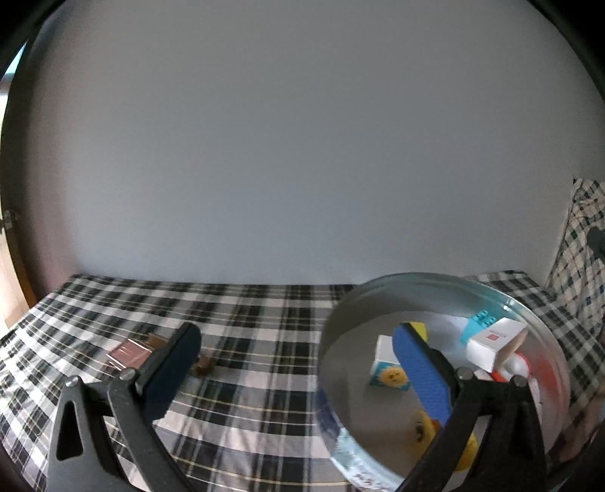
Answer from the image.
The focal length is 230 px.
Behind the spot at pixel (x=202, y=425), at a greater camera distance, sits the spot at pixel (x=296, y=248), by 8 inches.
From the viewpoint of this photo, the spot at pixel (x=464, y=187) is 12 inches away.
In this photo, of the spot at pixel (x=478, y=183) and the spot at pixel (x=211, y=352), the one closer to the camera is the spot at pixel (x=211, y=352).
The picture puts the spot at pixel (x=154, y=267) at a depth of 15 inches.
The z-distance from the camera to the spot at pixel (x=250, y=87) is 10 inches.
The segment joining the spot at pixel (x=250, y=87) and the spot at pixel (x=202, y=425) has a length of 16 inches.
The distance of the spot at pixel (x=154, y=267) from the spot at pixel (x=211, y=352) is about 10 inches.
